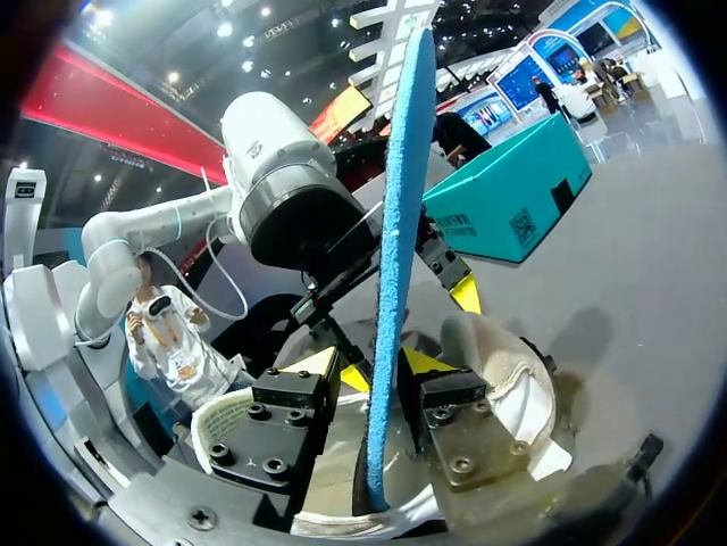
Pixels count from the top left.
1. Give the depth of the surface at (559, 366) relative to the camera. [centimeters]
13 cm.
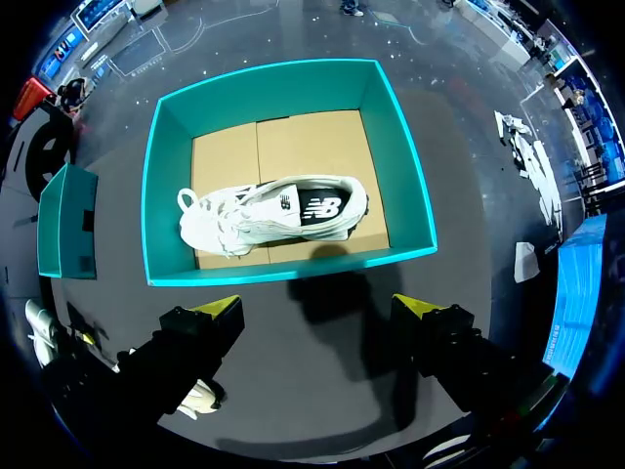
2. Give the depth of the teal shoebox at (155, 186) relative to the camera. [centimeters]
23 cm.
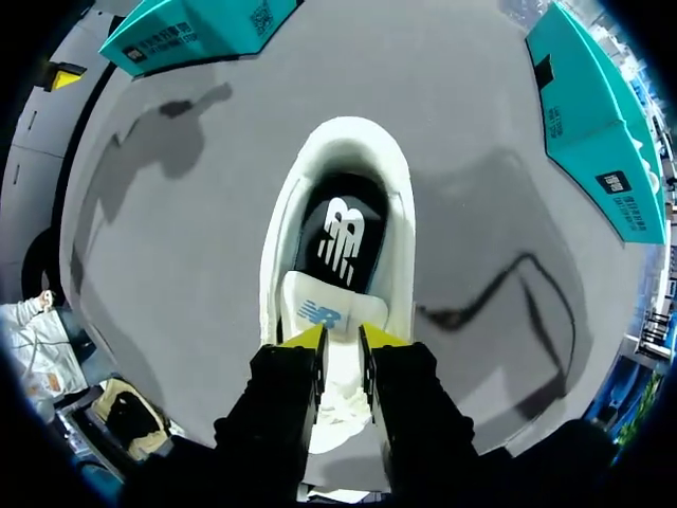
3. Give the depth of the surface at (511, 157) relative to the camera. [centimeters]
19 cm.
